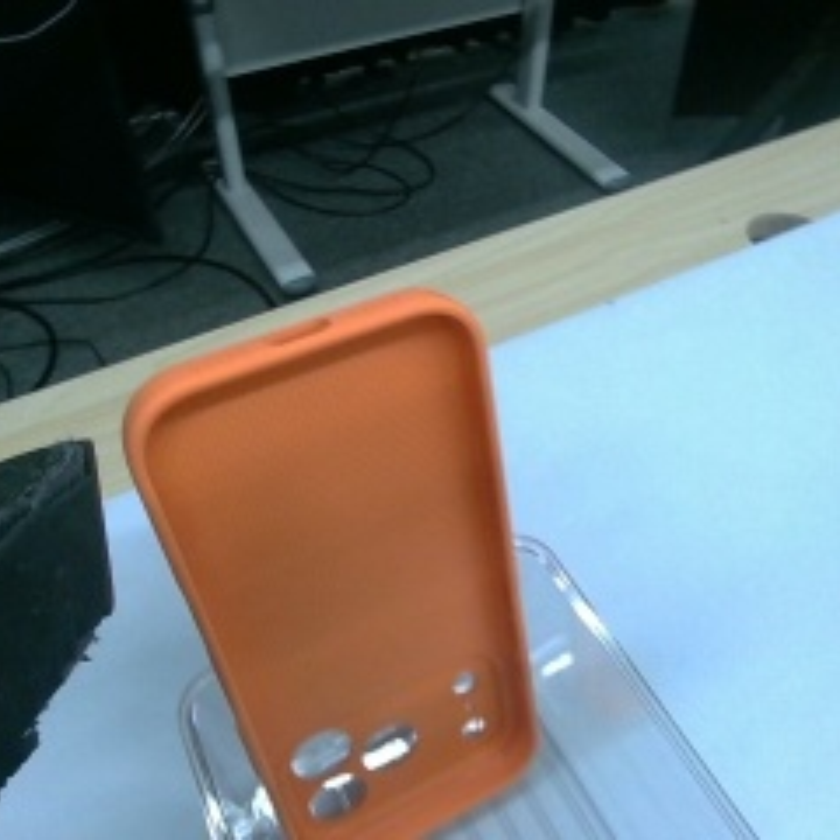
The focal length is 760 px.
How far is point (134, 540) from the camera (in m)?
0.288
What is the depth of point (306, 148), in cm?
175.3
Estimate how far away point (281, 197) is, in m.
1.623
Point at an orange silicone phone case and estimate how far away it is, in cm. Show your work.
Location: (313, 460)
Edge pixels: (206, 632), (510, 528)
Size in the image = sqrt((510 - 206)^2 + (632 - 528)^2) = 321 px
Physical size: about 7.5 cm
Depth = focal length * physical size / size in the image = 760 * 7.5 / 321 = 17.8 cm
